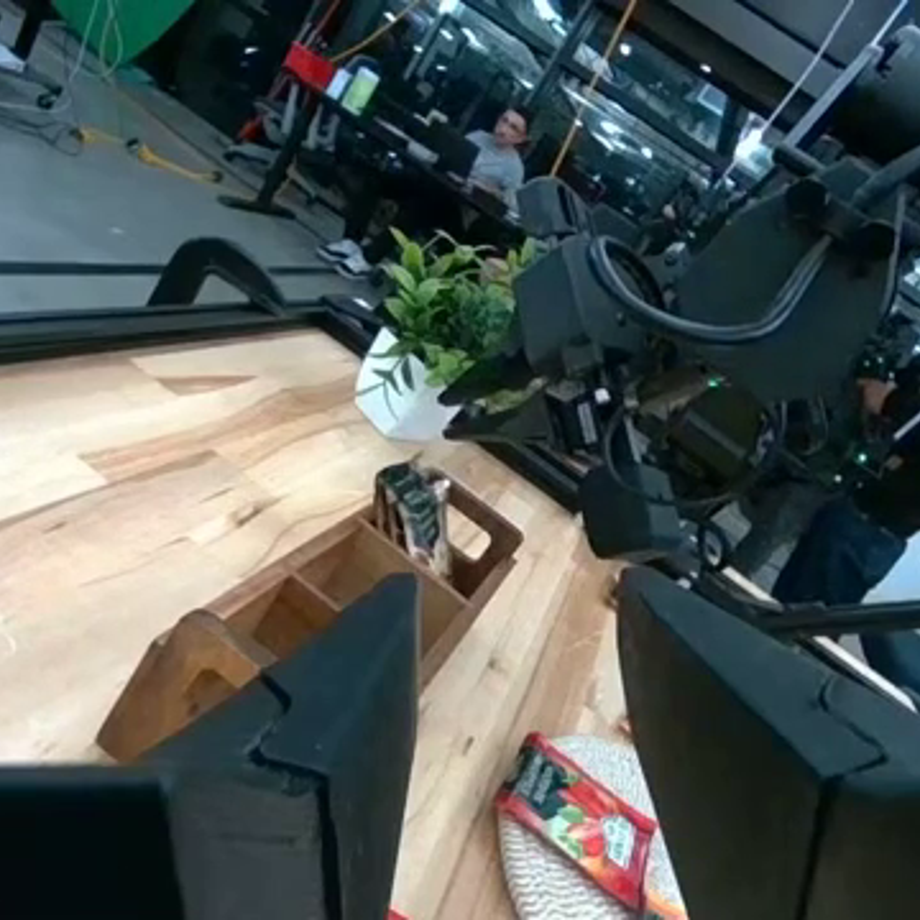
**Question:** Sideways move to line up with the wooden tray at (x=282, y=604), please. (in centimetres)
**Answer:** left by 7.9 centimetres

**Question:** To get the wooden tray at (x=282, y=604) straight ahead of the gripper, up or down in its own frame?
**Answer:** down

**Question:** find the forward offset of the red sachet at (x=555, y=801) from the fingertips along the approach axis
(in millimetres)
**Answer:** around 202 millimetres

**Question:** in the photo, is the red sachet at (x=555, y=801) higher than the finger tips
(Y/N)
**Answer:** N

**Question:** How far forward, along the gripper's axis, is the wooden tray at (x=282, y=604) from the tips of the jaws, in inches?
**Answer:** around 7.9 inches

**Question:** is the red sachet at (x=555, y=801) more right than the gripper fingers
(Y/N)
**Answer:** Y

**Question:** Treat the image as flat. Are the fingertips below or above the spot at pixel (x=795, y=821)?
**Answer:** above

